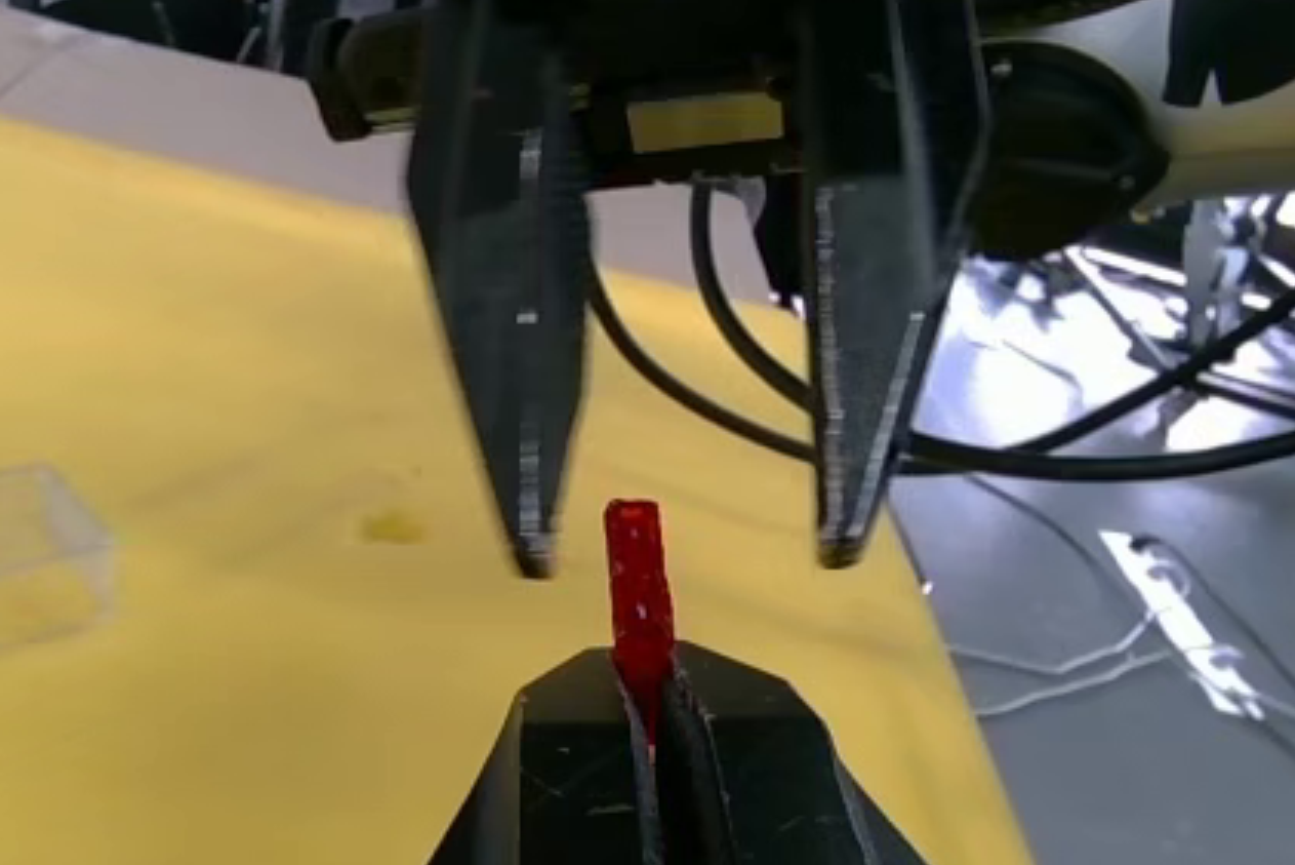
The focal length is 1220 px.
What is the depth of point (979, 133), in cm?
11.1
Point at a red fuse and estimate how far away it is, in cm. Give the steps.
Pixel: (635, 607)
Opposite edges: (634, 498), (650, 738)
Apparent span = sqrt((650 - 634)^2 + (738 - 498)^2) = 241 px
Physical span: about 1.8 cm
Distance from the camera = focal length * physical span / apparent span = 1220 * 1.8 / 241 = 9.1 cm
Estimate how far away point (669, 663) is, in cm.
9.1
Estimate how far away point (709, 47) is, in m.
0.141
